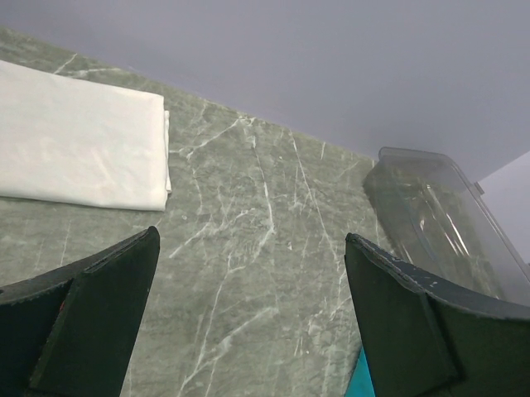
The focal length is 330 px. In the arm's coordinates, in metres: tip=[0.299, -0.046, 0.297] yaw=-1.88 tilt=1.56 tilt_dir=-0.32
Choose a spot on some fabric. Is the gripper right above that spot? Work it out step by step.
Fabric: pixel (84, 142)
Spot straight below the gripper: (136, 361)
Offset right in the picture ≈ -0.136 m
Offset up in the picture ≈ 0.249 m
Picture right, in the arm's axes = (cos(yaw), sin(yaw)) = (cos(-1.88), sin(-1.88)) = (-0.304, -0.953)
Picture up, in the arm's axes = (-sin(yaw), cos(yaw)) = (0.953, -0.304)
Move = offset right × picture right + offset up × picture up = -0.136 × (-0.304, -0.953) + 0.249 × (0.953, -0.304) = (0.279, 0.054) m
New position = tip + move = (0.299, -0.046) + (0.279, 0.054) = (0.578, 0.008) m
Length of the move = √(0.279² + 0.054²) = 0.284 m
Lined up (within 0.02 m)? 0.284 ≥ 0.02, so no
